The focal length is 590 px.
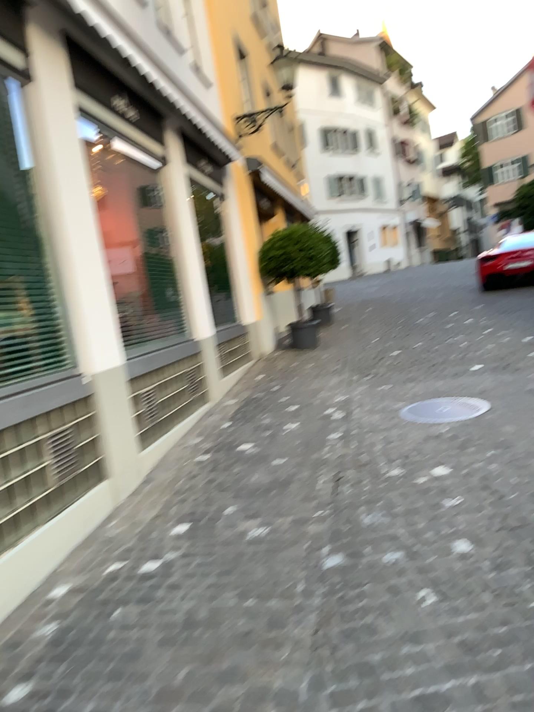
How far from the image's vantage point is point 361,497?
359 centimetres

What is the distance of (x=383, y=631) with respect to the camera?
2291 millimetres

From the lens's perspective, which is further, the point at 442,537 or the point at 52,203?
the point at 52,203

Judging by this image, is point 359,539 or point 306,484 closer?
point 359,539

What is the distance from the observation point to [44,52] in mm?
3986

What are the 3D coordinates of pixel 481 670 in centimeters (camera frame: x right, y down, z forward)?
(74, 110, 201)

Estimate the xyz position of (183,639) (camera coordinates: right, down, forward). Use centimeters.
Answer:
(-34, 120, 242)

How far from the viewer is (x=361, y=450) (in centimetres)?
443

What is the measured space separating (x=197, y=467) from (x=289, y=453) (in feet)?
2.38

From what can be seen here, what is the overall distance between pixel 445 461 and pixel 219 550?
5.54ft

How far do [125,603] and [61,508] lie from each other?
0.95 m

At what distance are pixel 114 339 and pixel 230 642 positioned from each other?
2.51 meters

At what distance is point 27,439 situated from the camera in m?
3.24

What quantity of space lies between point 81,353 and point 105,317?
36 centimetres

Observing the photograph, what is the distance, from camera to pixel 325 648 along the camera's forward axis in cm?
225

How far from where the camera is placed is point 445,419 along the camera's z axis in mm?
4824

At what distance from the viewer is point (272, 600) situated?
8.58 feet

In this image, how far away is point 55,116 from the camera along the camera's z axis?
13.0ft

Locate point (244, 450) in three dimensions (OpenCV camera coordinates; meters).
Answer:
(-0.17, 0.84, 4.82)

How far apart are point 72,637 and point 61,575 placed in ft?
1.99

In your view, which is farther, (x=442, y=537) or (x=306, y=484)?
(x=306, y=484)
